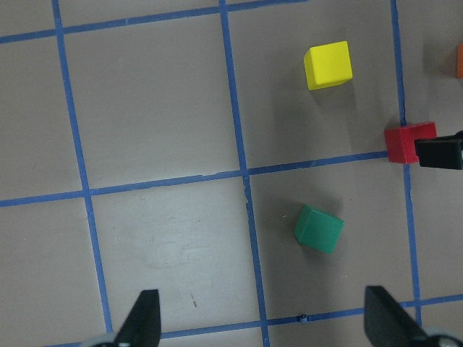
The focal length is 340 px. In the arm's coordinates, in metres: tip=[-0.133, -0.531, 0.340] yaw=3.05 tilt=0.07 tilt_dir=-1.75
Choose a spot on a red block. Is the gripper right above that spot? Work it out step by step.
Red block: at (405, 141)
Going straight down, the gripper lands at: (242, 203)
Gap right in the picture ~ 0.218 m
Gap up in the picture ~ 0.085 m
Picture right, in the arm's axes = (cos(yaw), sin(yaw)) = (cos(3.05), sin(3.05)) = (-0.996, 0.091)
Picture up, in the arm's axes = (-sin(yaw), cos(yaw)) = (-0.091, -0.996)
Move = gap right * picture right + gap up * picture up = 0.218 * (-0.996, 0.091) + 0.085 * (-0.091, -0.996) = (-0.225, -0.065) m
New position = tip + move = (-0.133, -0.531) + (-0.225, -0.065) = (-0.358, -0.596) m
Length of the move = sqrt((-0.225)**2 + (-0.065)**2) = 0.234 m
Lined up (within 0.02 m)? 0.234 >= 0.02, so no
